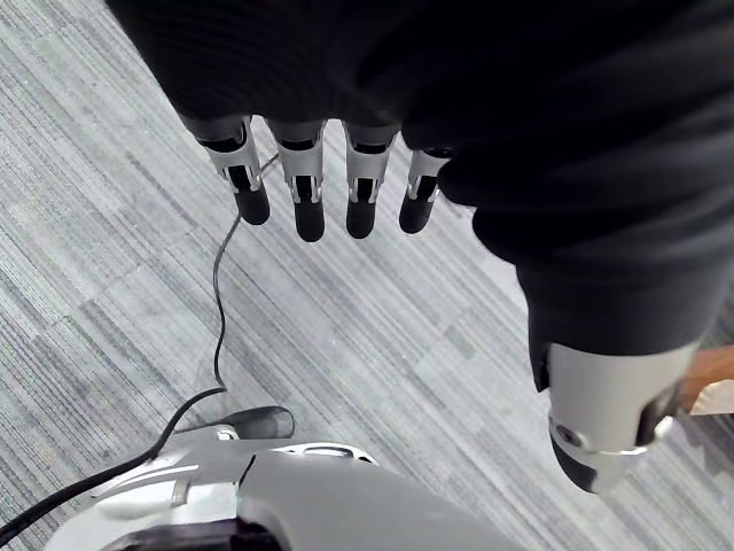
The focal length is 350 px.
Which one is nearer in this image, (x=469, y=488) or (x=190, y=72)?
(x=190, y=72)

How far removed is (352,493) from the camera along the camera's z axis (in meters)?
0.141

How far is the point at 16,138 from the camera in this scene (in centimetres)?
50.9

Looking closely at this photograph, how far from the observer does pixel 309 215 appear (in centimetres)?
17.3

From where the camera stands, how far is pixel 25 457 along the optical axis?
1.409ft

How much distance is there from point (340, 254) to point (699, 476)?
85.8 centimetres

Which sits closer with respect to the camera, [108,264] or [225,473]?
[225,473]

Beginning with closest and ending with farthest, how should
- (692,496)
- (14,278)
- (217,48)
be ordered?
(217,48) → (14,278) → (692,496)

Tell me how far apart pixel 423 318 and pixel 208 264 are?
369 mm

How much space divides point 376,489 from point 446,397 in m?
0.474

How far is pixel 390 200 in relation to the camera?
25.51 inches

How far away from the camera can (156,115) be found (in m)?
0.569

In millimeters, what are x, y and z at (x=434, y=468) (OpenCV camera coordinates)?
(94, 295, 559)

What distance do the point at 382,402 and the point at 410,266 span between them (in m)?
0.239

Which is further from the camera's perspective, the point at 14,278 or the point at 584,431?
the point at 14,278

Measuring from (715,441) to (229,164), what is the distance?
1.070m

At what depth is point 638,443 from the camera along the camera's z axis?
7.3 cm

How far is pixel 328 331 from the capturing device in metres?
0.571

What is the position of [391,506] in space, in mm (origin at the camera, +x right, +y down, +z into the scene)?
(6, 85, 133)

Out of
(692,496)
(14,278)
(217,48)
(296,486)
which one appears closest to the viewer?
(217,48)

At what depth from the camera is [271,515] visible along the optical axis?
0.445 feet

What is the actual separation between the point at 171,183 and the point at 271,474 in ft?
1.797

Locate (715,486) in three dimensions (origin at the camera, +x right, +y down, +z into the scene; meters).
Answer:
(0.719, 0.423, 0.716)
